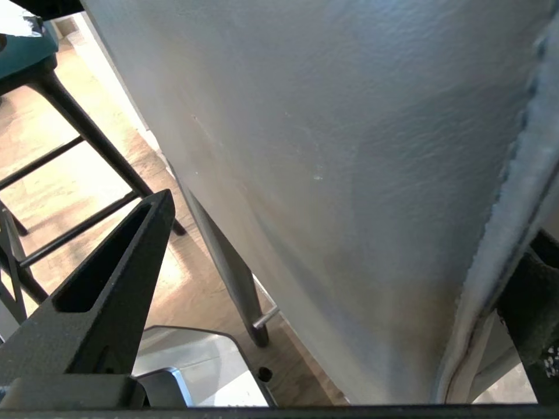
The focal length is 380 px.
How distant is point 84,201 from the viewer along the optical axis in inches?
47.56

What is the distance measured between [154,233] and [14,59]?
0.701m

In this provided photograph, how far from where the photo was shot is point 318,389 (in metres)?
0.713

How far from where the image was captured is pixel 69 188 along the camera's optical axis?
1262 mm

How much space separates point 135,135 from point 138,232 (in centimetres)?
139.9

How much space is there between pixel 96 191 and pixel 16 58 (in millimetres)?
652

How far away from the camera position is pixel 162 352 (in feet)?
1.925

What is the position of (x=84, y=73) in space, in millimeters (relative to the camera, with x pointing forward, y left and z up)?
(1794, 923, 646)

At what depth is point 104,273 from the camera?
90 mm

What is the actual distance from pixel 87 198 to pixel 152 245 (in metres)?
1.250

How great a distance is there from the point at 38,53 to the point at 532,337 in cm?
78.1

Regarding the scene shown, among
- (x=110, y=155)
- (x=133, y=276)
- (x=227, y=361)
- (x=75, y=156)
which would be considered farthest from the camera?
(x=75, y=156)

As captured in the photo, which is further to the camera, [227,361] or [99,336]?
[227,361]

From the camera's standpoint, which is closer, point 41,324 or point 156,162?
point 41,324

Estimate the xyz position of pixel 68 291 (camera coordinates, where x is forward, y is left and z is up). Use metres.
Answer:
(0.082, 0.046, -0.018)

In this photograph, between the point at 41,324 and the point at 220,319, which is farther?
the point at 220,319

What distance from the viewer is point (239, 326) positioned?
828 millimetres

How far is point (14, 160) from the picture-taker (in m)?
1.437

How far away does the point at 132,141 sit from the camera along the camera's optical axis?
4.482ft

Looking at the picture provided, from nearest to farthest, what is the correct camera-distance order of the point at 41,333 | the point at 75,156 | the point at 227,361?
the point at 41,333 → the point at 227,361 → the point at 75,156

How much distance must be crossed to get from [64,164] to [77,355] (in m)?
1.492

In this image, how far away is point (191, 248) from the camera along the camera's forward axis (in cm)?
100.1

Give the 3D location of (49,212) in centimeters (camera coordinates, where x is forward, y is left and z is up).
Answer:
(120.3, 72.9, -1.1)
